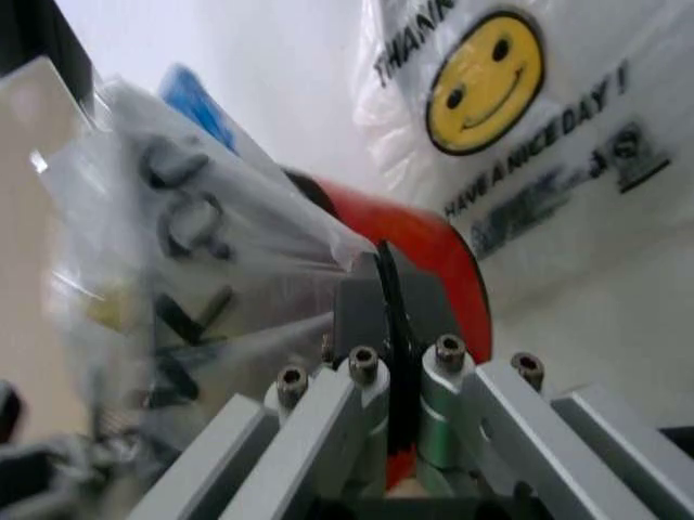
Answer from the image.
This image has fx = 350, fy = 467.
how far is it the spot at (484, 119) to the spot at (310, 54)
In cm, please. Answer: 25.5
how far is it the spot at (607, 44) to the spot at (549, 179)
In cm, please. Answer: 9.7
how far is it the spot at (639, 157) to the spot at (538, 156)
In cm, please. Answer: 7.9
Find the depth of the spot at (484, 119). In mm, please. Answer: 363
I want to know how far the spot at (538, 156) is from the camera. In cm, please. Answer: 34.8
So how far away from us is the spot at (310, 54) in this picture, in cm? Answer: 49.2
